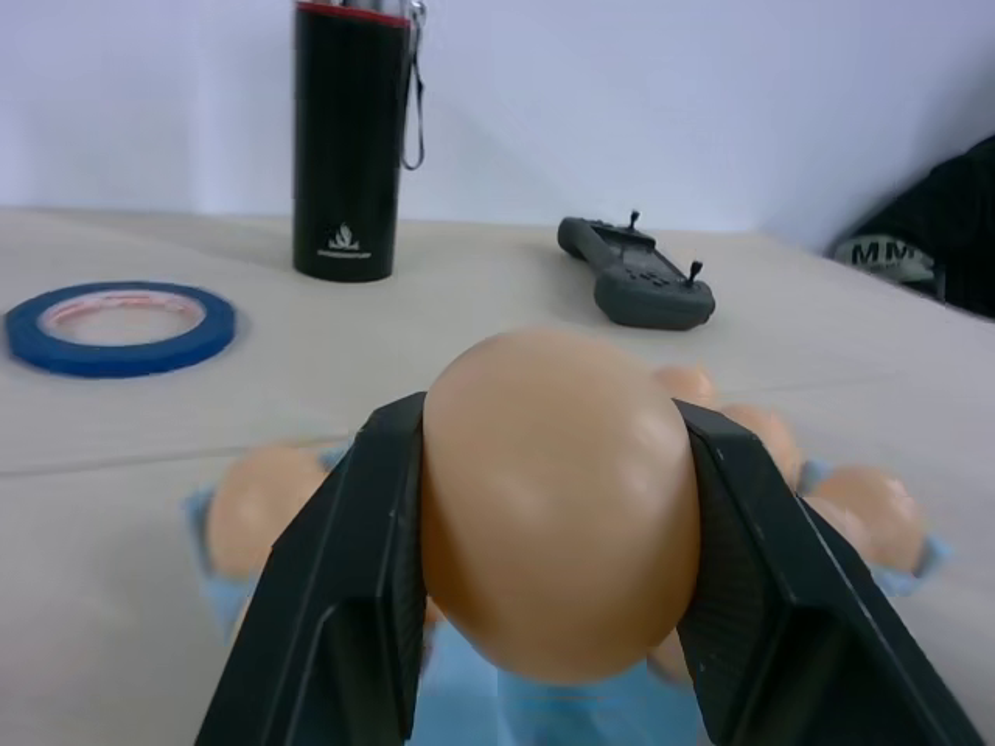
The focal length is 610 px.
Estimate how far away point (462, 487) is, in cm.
7.7
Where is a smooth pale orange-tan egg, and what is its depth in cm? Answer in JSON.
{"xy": [562, 540], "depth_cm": 7.2}
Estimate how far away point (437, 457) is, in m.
0.080
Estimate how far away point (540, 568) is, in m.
0.073
